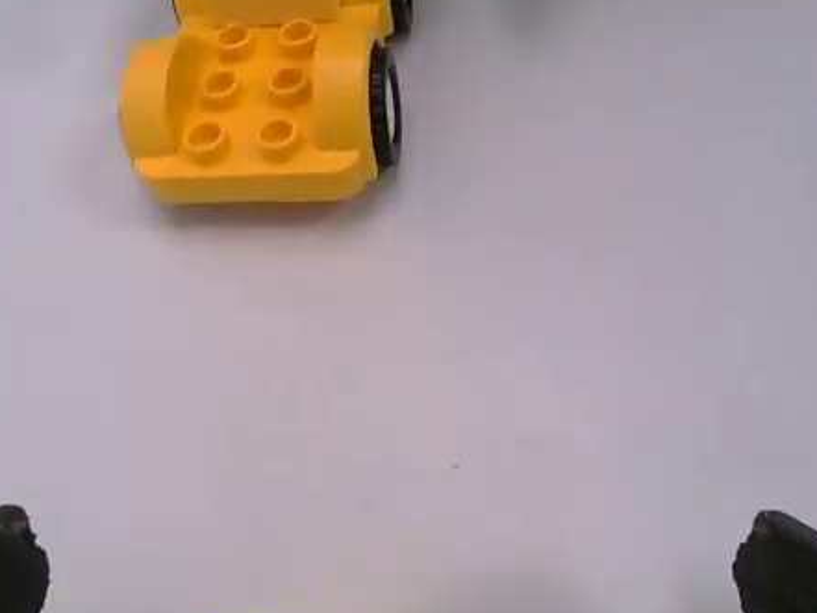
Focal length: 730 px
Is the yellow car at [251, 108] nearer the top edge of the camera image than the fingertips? Yes
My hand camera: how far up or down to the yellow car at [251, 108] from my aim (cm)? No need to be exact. Up: 4 centimeters
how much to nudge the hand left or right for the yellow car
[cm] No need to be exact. Left: 3 centimeters
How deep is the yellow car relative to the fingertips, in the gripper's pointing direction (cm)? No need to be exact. Around 9 centimeters
